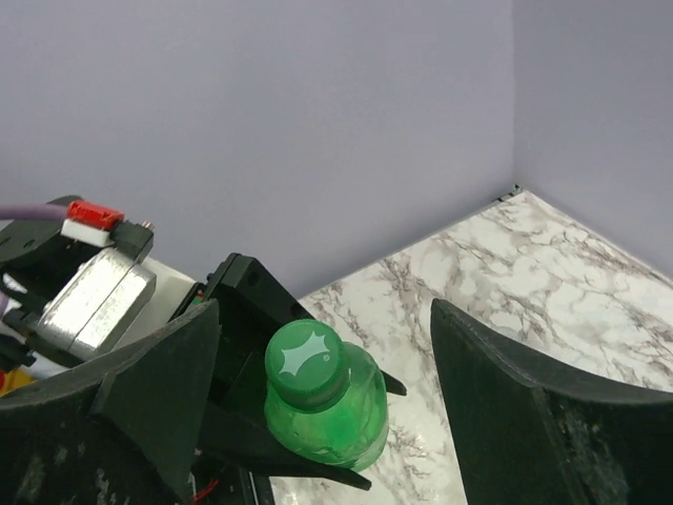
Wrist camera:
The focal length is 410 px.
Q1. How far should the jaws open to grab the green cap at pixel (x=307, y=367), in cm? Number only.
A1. 2.9

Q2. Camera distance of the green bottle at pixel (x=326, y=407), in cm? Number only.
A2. 15.9

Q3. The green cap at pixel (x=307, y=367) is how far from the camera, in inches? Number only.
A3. 5.7

